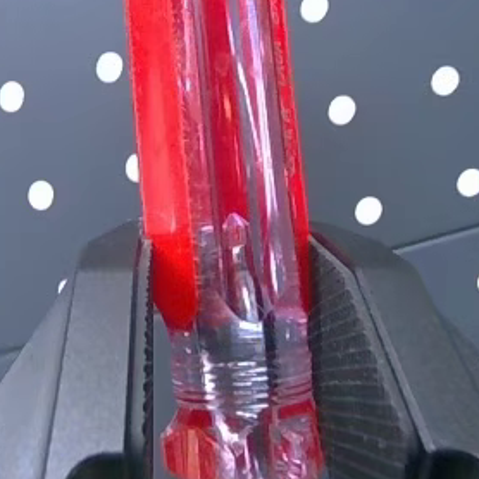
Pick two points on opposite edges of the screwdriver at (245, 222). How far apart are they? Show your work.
Real size ≈ 2.2 cm
Endpoints: (145, 231), (305, 217)
Size in the image = √((305 - 145)² + (231 - 217)²) = 161 px
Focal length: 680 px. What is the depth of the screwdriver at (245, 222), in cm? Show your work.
Depth = focal length × real size / size in the image = 680 × 2.2 / 161 = 9.3 cm
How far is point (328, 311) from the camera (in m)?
0.086
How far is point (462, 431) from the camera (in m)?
0.061
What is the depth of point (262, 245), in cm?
9.0
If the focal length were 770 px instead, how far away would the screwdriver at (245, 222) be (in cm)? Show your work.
Depth = focal length × real size / size in the image = 770 × 2.2 / 161 = 10.5 cm
